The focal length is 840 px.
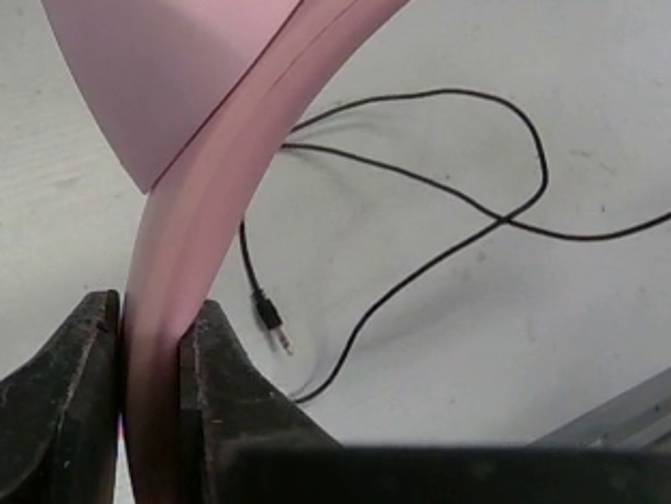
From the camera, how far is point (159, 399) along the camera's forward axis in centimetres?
12.2

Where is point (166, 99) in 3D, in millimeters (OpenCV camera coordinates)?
(-24, -22, 118)

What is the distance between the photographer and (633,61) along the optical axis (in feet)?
1.88

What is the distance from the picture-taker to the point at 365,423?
0.44 metres

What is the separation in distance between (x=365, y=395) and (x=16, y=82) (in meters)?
0.23

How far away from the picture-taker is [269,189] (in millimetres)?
424

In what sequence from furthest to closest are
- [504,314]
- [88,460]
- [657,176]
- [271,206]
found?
[657,176], [504,314], [271,206], [88,460]

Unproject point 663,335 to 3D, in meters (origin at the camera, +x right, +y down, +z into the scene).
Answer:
(0.197, 0.050, 0.557)

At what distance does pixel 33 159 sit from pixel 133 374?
270 millimetres

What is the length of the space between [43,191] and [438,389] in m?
0.23

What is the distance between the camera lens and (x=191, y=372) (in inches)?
4.19

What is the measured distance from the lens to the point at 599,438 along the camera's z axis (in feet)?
1.71

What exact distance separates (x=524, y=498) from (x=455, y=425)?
44.3 cm

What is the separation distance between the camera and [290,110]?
4.66 inches

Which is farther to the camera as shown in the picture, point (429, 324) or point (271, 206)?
point (429, 324)

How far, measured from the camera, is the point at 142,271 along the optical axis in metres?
0.12

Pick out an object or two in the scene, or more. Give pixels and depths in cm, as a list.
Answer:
- headband (245, 106): 11.4 cm

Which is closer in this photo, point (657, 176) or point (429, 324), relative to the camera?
point (429, 324)
